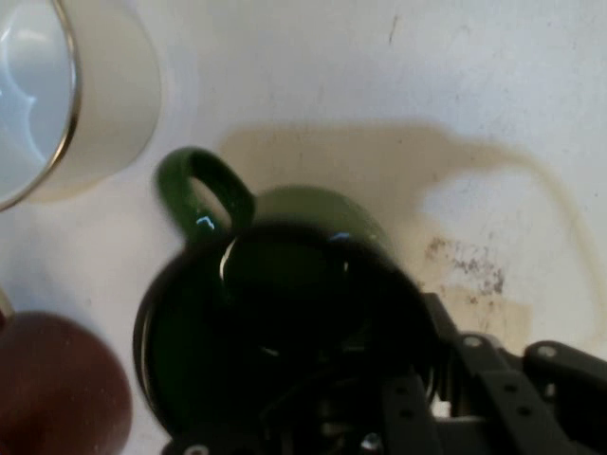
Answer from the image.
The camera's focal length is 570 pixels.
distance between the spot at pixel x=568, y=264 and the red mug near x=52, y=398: 21 centimetres.
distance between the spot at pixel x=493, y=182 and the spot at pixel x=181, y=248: 14 centimetres.
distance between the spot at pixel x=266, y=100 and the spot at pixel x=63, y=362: 14 centimetres.
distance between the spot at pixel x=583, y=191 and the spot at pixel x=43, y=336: 23 centimetres.
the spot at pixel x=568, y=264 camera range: 23 centimetres.
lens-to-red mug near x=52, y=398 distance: 23 centimetres.
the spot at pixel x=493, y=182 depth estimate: 23 centimetres.
